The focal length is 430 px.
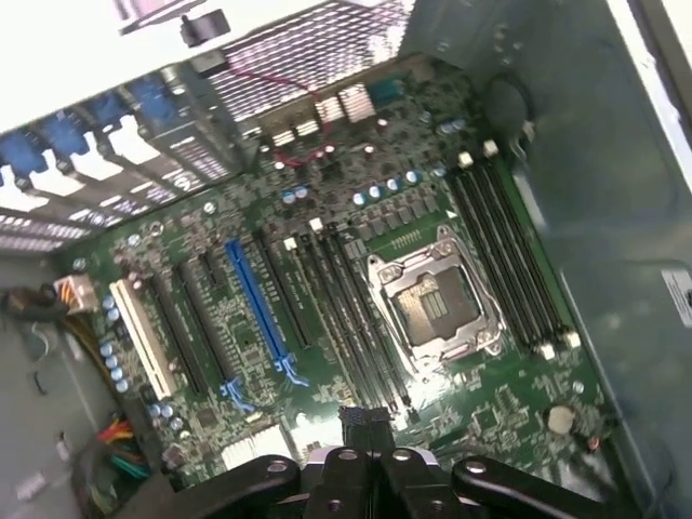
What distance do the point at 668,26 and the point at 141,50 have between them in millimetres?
206

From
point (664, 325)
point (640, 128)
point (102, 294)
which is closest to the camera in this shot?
point (640, 128)

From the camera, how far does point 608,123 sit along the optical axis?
204 millimetres

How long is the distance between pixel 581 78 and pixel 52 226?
305 millimetres

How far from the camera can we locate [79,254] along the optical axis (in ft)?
1.000

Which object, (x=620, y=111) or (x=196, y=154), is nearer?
(x=620, y=111)

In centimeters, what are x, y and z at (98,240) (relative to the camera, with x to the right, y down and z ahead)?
(-17.8, -1.7, 30.6)

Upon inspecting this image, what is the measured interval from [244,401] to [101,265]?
0.143 m

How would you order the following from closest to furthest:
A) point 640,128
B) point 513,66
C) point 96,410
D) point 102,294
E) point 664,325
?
1. point 640,128
2. point 664,325
3. point 513,66
4. point 96,410
5. point 102,294

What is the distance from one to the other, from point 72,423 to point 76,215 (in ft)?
0.418

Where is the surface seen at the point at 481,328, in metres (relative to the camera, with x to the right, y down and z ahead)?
(0.100, 0.046, 0.310)

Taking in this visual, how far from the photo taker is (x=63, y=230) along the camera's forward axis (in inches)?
10.56

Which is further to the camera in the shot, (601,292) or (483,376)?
(483,376)

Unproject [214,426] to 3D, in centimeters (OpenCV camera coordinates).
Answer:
(-9.4, 11.7, 30.6)

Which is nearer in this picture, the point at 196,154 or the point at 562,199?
the point at 196,154

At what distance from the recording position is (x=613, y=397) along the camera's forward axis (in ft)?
1.026

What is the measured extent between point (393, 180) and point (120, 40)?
0.192m

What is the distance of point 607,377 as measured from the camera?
0.310 metres

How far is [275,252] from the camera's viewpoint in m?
0.310

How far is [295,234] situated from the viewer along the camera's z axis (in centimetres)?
30.7

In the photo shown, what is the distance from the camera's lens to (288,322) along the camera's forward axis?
0.310m

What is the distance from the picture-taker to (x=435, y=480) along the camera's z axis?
0.089 meters

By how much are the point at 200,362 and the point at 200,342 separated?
1.5 cm
